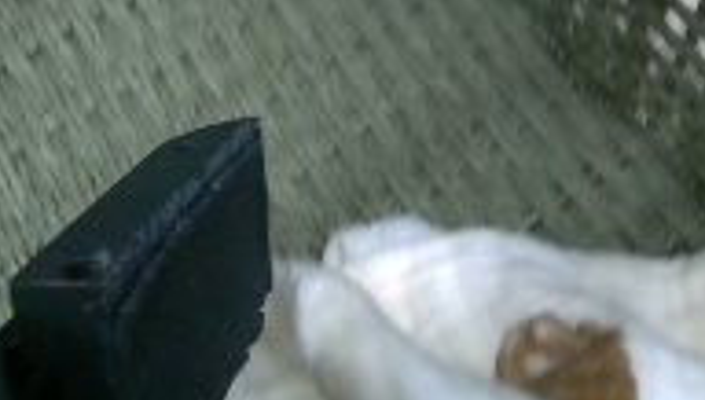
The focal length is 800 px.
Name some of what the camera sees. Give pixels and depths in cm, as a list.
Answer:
- brown stain (567, 372): 15.9 cm

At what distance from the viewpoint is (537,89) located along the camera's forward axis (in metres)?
0.225

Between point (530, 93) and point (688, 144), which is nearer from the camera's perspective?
point (688, 144)

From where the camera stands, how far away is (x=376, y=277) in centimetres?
19.0

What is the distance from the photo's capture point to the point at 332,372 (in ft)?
0.544

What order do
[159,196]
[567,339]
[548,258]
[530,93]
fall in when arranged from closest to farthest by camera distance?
1. [159,196]
2. [567,339]
3. [548,258]
4. [530,93]

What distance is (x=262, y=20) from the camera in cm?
24.9

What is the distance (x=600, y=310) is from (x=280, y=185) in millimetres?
98

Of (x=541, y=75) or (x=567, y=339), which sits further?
(x=541, y=75)

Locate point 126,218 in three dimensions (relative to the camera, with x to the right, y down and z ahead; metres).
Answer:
(-0.020, 0.001, 0.077)

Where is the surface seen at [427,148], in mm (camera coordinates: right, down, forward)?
(21, -14, 225)

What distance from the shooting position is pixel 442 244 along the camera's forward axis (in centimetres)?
18.9

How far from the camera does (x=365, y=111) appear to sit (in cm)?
23.2

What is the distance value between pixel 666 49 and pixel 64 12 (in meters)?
0.182

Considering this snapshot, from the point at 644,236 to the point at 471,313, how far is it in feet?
0.186

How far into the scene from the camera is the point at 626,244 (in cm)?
20.4

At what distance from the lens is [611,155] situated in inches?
8.42

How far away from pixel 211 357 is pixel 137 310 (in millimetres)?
17
